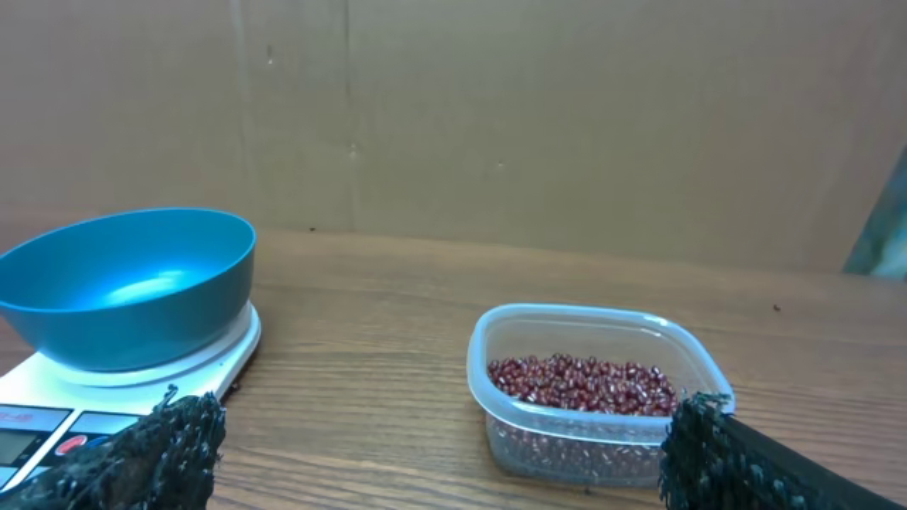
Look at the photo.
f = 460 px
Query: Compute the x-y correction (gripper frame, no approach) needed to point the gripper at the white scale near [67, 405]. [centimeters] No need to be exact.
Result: Go 26 cm left and 15 cm down.
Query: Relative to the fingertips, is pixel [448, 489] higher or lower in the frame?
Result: In the frame, pixel [448, 489] appears lower than the fingertips.
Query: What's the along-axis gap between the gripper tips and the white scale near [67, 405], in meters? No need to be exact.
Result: About 0.16 m, forward only.
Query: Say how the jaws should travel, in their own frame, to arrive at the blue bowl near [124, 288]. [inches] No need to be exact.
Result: Move the gripper 11 in left, 5 in down and 11 in forward.
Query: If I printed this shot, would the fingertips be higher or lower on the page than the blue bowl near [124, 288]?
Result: In the shot, the fingertips appear lower than the blue bowl near [124, 288].
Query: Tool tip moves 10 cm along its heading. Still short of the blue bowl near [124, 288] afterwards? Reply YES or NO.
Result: YES
